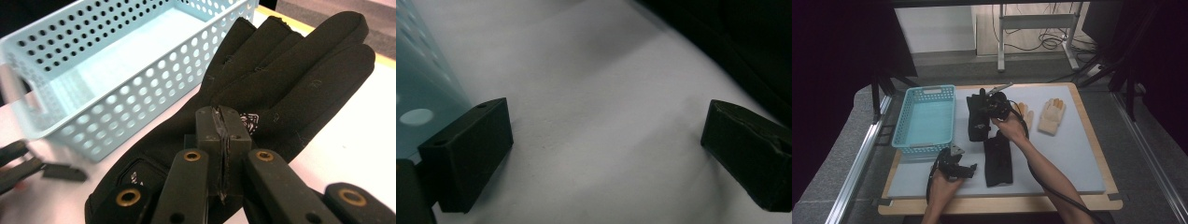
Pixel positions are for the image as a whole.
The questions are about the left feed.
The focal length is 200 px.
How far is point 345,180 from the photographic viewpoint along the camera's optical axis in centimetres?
18.5

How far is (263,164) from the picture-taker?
0.07 metres

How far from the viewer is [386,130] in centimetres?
20.5

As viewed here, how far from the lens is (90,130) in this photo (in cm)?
19.4

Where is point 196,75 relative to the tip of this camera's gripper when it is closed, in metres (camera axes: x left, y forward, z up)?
(0.010, 0.144, 0.053)

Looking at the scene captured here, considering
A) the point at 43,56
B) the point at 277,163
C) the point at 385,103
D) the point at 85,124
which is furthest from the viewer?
the point at 43,56

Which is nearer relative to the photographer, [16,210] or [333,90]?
[333,90]

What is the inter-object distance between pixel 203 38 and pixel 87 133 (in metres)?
0.15

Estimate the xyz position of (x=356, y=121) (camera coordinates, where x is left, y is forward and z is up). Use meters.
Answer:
(-0.168, 0.214, -0.011)

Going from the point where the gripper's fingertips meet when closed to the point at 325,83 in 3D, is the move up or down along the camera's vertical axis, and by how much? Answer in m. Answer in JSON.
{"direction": "up", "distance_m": 0.021}

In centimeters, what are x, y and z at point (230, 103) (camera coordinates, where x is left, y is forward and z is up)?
(-2.0, 12.7, 0.5)

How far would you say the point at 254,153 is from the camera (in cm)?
7.2

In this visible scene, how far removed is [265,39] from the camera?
133 millimetres

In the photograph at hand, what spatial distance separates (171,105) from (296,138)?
0.578 feet

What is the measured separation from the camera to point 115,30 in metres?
0.35

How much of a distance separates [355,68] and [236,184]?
0.329 ft

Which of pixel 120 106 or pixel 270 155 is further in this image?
pixel 120 106

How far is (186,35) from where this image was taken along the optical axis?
1.134 feet

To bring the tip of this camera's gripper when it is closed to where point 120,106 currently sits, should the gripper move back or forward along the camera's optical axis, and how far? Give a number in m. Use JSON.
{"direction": "forward", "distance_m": 0.090}

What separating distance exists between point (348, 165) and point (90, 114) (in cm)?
24.5

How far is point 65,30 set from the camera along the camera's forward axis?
30.6 cm

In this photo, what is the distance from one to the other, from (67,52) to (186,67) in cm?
22.0

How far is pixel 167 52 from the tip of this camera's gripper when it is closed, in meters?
0.12

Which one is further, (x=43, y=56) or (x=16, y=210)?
(x=43, y=56)

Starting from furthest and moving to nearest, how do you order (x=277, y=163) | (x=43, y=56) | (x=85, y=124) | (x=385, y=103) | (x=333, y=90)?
(x=43, y=56) → (x=385, y=103) → (x=85, y=124) → (x=333, y=90) → (x=277, y=163)

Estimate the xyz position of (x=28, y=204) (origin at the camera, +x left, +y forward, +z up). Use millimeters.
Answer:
(181, 216, -100)

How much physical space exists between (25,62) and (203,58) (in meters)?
0.26
